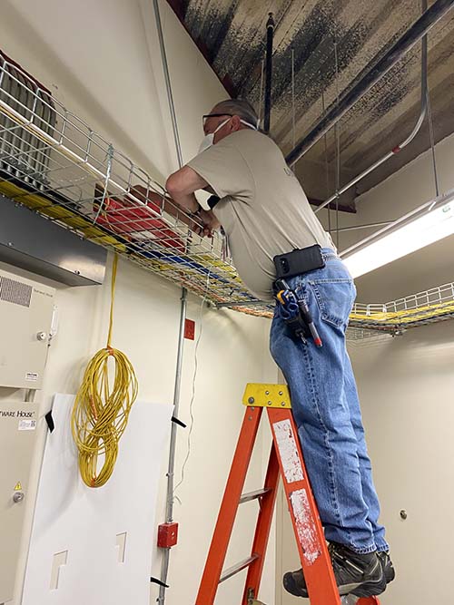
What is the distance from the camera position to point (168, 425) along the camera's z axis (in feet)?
6.01

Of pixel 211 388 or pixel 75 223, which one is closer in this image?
pixel 75 223

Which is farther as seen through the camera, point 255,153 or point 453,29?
point 453,29

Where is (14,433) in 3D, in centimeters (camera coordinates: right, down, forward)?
(-64, 39, 118)

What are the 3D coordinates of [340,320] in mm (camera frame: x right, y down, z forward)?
(326, 52, 1124)

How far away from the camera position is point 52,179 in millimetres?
1251

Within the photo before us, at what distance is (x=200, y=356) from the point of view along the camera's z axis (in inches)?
86.7

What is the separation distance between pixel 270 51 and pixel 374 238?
130 cm

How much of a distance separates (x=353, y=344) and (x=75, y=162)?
2.43 metres

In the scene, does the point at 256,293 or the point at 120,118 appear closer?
the point at 256,293

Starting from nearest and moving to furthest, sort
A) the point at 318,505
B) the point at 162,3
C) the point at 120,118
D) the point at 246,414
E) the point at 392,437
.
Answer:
the point at 318,505, the point at 246,414, the point at 120,118, the point at 162,3, the point at 392,437

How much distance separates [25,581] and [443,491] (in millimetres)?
2110

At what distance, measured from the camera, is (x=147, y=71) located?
6.43 feet

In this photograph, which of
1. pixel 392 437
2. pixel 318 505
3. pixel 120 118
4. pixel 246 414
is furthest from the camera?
pixel 392 437

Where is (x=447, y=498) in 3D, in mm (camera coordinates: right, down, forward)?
(1228, 1094, 2193)

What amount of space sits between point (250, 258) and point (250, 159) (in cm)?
32

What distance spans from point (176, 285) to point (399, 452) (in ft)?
5.75

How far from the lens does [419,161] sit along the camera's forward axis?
9.29 ft

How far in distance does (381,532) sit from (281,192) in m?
1.04

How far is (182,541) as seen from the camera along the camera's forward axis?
1906 millimetres

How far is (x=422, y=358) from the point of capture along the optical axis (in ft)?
8.15

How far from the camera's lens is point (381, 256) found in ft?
6.24

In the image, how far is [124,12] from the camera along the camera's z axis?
1843 mm
